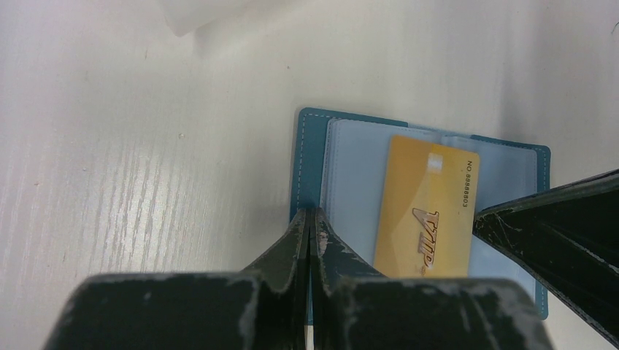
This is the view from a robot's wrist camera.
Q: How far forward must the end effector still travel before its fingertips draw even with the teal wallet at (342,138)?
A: 30 millimeters.
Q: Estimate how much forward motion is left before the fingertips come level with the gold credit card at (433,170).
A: 25 millimeters.
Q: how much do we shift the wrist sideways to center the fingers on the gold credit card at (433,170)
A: 64 millimeters to the right.
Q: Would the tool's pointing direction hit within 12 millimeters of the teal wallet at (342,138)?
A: No.
